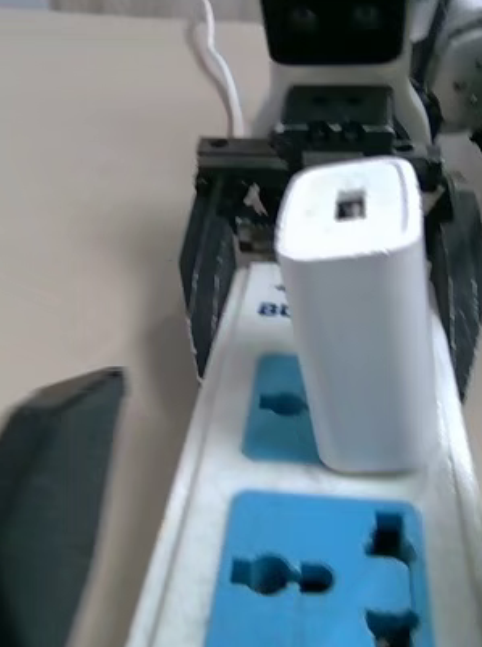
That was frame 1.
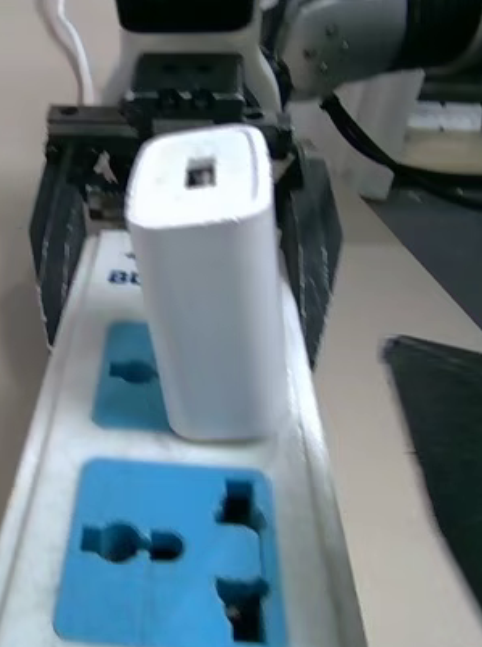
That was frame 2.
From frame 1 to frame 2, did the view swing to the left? no
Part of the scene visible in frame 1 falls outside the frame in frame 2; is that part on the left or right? left
